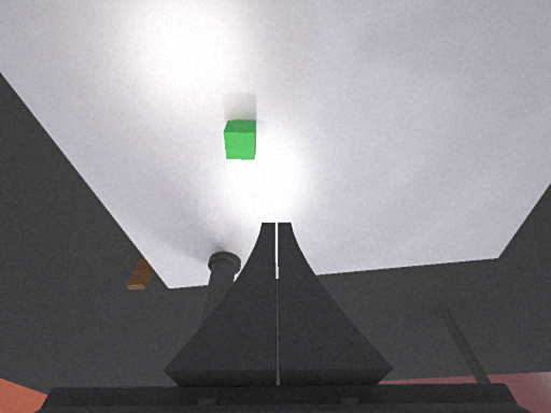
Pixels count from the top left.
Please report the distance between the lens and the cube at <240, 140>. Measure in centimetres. Close to 39.0 centimetres.
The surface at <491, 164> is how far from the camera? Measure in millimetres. 479 millimetres or so.
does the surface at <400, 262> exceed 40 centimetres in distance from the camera yes
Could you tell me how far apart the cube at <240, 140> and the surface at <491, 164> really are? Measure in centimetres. Close to 49.8 centimetres.
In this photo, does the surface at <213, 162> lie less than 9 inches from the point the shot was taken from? no
